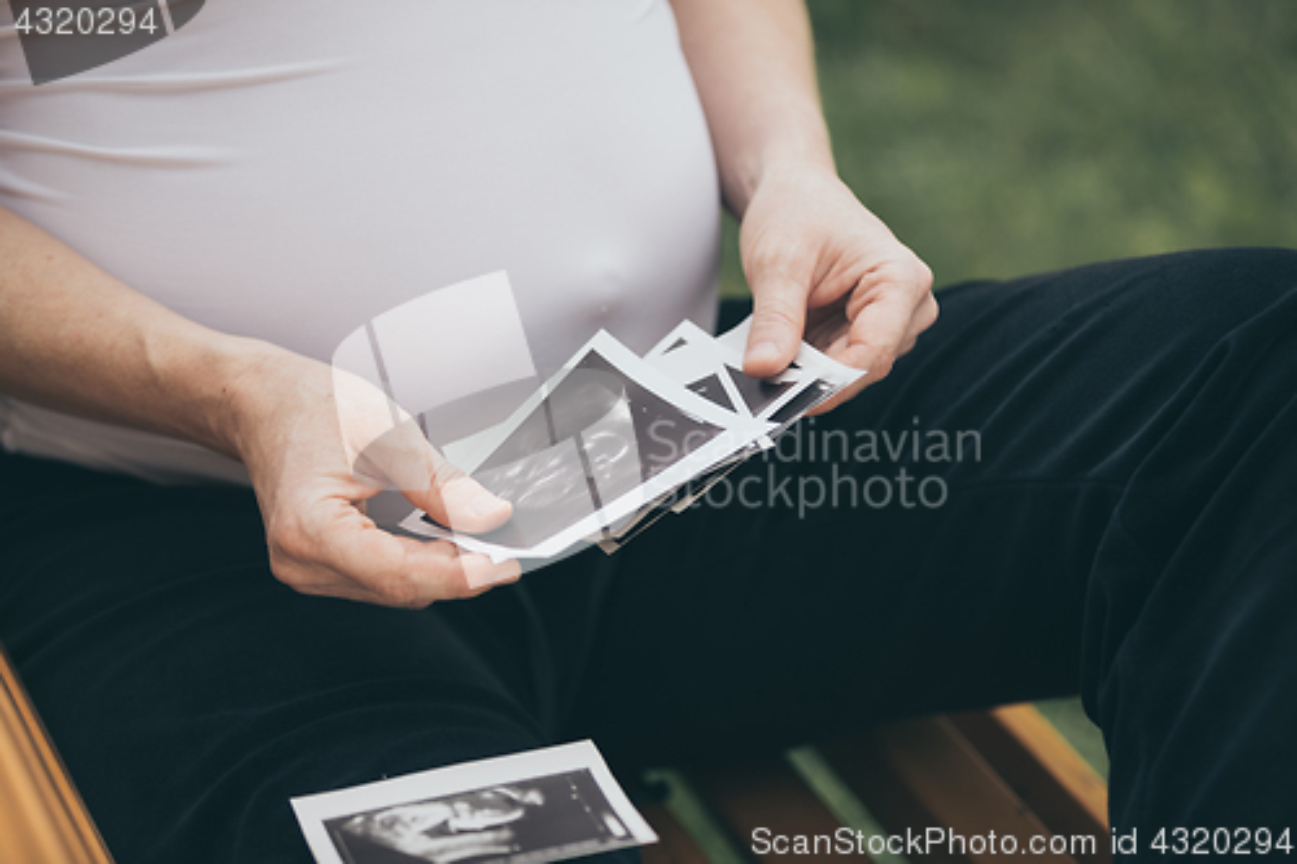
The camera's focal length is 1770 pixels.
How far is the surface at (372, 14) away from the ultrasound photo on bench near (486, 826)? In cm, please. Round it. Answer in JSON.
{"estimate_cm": 27}
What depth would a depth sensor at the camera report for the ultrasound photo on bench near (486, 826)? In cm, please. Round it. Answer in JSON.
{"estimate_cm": 51}
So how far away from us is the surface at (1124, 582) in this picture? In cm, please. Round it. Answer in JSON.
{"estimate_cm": 53}
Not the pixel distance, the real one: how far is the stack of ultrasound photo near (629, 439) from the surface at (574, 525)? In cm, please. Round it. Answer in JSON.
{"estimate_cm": 4}
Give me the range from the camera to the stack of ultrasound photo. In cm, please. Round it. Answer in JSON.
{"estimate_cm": 58}
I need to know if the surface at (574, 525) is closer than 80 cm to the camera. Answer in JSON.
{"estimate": true}
